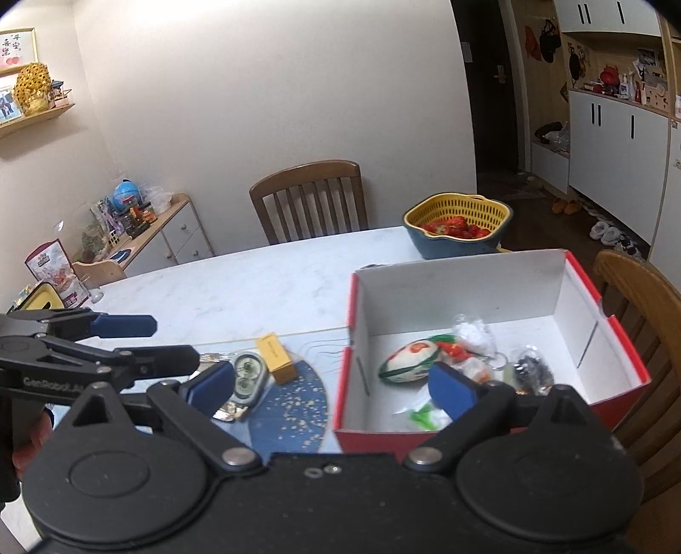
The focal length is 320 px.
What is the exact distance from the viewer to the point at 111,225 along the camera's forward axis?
1.103m

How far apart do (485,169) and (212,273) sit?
2.875m

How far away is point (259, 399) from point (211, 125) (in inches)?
47.07

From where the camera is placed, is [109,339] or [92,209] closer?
[109,339]

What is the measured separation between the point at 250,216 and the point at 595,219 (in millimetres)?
2461

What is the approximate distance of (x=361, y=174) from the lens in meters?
1.269

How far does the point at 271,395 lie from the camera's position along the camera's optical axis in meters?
0.391

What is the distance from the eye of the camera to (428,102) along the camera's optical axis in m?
1.075

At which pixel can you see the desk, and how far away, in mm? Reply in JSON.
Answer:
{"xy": [238, 298], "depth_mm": 589}

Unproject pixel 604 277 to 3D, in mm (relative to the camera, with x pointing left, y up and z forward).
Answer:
(-513, 26, 438)

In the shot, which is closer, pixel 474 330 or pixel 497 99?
pixel 474 330

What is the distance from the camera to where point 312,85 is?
1.052 m

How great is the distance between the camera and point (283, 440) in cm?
33.3

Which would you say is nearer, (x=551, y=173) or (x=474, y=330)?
(x=474, y=330)

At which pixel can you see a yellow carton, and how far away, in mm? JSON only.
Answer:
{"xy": [276, 352], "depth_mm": 408}

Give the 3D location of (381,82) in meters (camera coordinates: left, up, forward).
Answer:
(-0.186, 0.817, 1.037)

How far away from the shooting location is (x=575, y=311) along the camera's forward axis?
305 millimetres

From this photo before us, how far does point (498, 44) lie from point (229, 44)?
250.5 centimetres

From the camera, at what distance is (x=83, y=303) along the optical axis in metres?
0.770
